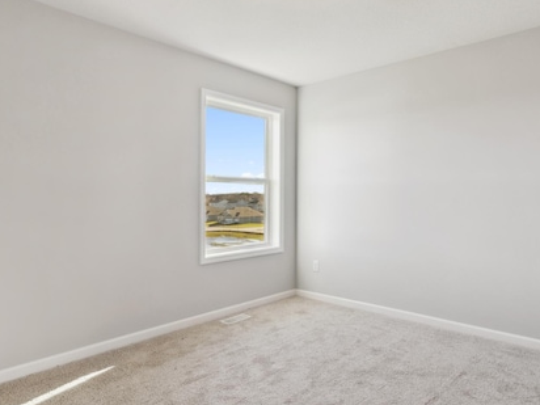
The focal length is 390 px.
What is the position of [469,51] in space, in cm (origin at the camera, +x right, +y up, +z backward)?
(171, 129, -319)

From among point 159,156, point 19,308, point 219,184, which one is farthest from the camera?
point 219,184

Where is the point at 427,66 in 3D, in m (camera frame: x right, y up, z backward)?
(1.45, 1.25, -3.45)

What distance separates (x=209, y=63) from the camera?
3739 millimetres

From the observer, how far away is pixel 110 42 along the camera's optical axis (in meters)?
3.10

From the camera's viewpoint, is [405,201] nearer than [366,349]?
No

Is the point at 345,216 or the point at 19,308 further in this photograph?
the point at 345,216

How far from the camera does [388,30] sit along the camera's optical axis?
2972mm

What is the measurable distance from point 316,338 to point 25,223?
7.40 feet

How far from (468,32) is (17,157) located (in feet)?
11.0

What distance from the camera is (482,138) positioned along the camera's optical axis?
3.13m

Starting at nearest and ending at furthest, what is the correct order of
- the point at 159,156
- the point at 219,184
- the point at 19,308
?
the point at 19,308 < the point at 159,156 < the point at 219,184

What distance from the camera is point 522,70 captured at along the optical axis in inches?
114

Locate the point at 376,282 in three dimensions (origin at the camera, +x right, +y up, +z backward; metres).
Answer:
(1.08, -0.80, -3.88)

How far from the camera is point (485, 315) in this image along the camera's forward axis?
313 centimetres

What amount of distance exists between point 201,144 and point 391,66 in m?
1.98

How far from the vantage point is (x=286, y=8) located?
268cm

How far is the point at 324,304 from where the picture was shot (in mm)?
4207

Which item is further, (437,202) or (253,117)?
(253,117)

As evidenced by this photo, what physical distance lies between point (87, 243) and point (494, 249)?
3.17 m

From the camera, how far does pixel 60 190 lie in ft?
9.43

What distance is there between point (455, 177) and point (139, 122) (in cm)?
271

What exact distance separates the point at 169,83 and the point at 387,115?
205cm
